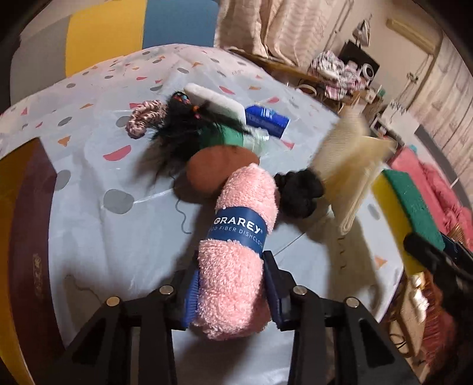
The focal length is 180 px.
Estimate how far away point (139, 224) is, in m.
0.14
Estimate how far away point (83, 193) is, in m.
0.13
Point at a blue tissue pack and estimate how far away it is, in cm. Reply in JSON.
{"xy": [260, 116], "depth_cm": 26.1}
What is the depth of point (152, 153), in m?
0.19
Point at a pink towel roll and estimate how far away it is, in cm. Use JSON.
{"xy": [233, 308], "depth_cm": 8.1}
